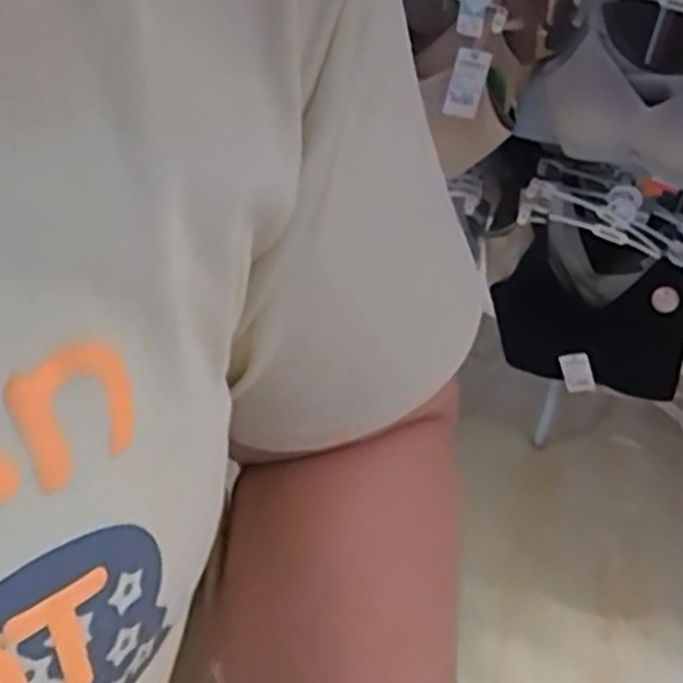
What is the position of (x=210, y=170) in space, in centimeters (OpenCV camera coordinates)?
(-2.7, -3.6, 17.6)

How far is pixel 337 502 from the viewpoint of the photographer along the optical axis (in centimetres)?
30.4

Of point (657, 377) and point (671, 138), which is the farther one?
point (657, 377)

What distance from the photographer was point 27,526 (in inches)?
6.82

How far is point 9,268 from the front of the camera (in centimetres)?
16.2

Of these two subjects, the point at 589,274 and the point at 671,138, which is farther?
the point at 589,274

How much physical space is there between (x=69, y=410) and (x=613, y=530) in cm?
164.6

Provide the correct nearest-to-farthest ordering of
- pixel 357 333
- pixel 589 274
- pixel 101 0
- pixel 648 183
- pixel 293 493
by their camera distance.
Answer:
pixel 101 0 < pixel 357 333 < pixel 293 493 < pixel 648 183 < pixel 589 274

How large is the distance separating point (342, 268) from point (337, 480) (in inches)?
3.87

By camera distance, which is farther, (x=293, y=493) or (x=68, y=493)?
(x=293, y=493)

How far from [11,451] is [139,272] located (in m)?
0.04

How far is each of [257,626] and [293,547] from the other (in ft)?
0.09

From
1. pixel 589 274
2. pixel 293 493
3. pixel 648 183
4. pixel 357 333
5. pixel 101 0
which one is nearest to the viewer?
pixel 101 0

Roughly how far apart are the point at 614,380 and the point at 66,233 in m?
1.34

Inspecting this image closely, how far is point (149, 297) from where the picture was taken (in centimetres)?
17.9

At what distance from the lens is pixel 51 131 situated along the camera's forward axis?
0.525 feet

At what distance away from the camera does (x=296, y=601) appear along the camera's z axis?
0.28 metres

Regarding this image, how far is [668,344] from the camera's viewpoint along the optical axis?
4.262 ft

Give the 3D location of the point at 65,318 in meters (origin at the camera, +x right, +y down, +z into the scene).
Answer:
(-0.053, -0.005, 0.169)

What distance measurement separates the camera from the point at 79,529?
0.593 feet

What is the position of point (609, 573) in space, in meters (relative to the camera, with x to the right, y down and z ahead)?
(0.520, 0.444, 1.593)

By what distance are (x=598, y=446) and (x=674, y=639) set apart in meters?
0.42

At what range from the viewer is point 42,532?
0.575ft
